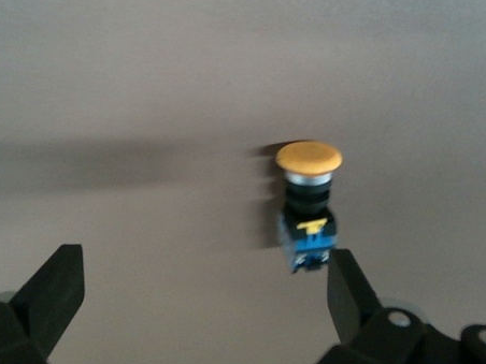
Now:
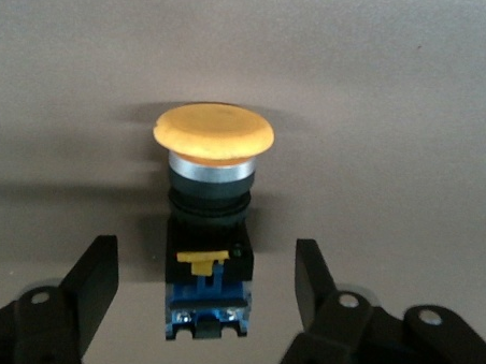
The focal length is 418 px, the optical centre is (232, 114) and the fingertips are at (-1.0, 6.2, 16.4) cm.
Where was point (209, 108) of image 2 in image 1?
[304, 145]
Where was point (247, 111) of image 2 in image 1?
[325, 145]
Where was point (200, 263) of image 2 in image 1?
[312, 227]
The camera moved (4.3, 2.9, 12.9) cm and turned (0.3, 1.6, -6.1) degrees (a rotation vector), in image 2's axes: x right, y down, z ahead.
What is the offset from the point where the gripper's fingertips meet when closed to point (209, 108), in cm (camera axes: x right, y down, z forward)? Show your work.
In image 1: (304, 145)
Lens distortion: small
Corrected for the turn = (304, 145) rotated by (-0.3, -1.6, 6.1) degrees = (288, 154)
Shift in x = 288 − 209 = 79 px
Pixels from centre = 288 − 232 = 56 px
Depth = (focal length × move right − pixels from centre × move ahead) / shift = (418 × 4.3 − 56 × 12.9) / 79 = (1797.4 − 722.4) / 79 = 1075 / 79 = 13.6 cm
Right of the camera = (x − centre x) × depth / focal length = (209 − 232) × 13.6 / 418 = -0.7 cm
Down from the camera = (y − centre y) × depth / focal length = (108 − 114) × 13.6 / 418 = -0.2 cm
From the fingertips = (right, down, depth) − fingertips = (-0.7, -0.2, 13.6) − (-1.0, 6.2, 16.4) = (0.3, -6.4, -2.8) cm
Between the fingers? no
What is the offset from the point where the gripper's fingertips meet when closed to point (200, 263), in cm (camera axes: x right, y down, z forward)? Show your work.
In image 1: (312, 227)
Lens distortion: small
Corrected for the turn = (312, 227) rotated by (-0.3, -1.6, 6.1) degrees = (288, 236)
Shift in x = 288 − 200 = 88 px
Pixels from centre = 288 − 232 = 56 px
Depth = (focal length × move right − pixels from centre × move ahead) / shift = (418 × 4.3 − 56 × 12.9) / 88 = (1797.4 − 722.4) / 88 = 1075 / 88 = 12.2 cm
Right of the camera = (x − centre x) × depth / focal length = (200 − 232) × 12.2 / 418 = -0.9 cm
Down from the camera = (y − centre y) × depth / focal length = (263 − 114) × 12.2 / 418 = 4.3 cm
From the fingertips = (right, down, depth) − fingertips = (-0.9, 4.3, 12.2) − (-1.0, 6.2, 16.4) = (0.1, -1.9, -4.2) cm
Between the fingers? no
